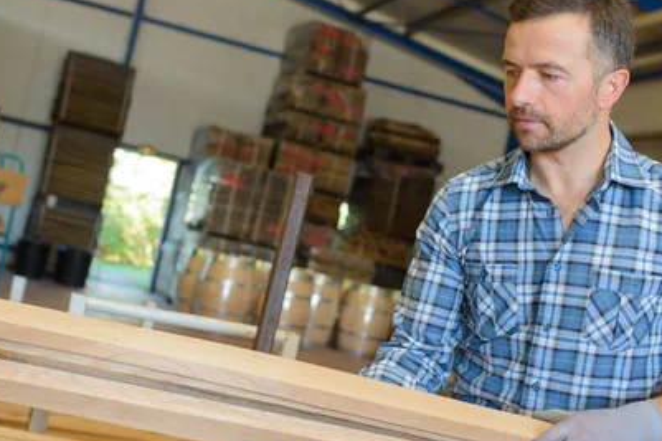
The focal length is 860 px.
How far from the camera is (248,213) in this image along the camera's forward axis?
11039 mm

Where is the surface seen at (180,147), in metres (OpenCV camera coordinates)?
(-2.29, -1.11, 13.12)

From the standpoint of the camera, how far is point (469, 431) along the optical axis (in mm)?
1683

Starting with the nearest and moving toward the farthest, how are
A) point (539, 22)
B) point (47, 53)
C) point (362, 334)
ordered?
point (539, 22), point (362, 334), point (47, 53)

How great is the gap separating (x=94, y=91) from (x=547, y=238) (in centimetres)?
1072

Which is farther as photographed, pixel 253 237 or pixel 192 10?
pixel 192 10

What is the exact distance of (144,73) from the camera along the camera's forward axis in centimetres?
1287

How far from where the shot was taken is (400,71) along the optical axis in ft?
46.7

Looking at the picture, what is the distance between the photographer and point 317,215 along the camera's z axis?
1193 cm

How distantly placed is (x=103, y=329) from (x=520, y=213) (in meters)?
1.03

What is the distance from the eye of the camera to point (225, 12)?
43.8 feet

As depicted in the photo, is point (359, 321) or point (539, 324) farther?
point (359, 321)

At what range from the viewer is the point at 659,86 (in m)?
11.7

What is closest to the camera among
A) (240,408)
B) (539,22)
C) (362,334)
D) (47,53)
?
(240,408)

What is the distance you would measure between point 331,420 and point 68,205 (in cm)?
1081

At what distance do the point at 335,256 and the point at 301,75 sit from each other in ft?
8.26

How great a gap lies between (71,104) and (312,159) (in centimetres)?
338

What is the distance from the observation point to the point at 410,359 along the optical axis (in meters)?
2.14

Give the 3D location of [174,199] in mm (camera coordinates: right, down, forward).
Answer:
(-2420, -331, 13244)

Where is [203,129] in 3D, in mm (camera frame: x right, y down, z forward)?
(-1826, -1304, 12353)

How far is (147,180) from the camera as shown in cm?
1314

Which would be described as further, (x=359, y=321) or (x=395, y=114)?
(x=395, y=114)

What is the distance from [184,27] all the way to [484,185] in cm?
1161
